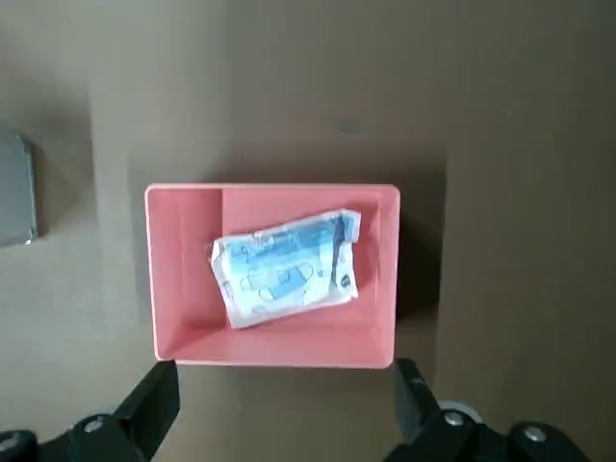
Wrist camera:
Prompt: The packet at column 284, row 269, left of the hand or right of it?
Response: The packet at column 284, row 269 is positioned to the gripper's left.

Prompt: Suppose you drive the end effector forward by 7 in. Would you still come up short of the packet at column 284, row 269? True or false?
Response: True.

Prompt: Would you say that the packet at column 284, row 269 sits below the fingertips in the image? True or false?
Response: False.

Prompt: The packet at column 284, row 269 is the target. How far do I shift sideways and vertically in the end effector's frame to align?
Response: Move the gripper 1.2 in left and 1.8 in down.

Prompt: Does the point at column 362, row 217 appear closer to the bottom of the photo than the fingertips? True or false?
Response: False.

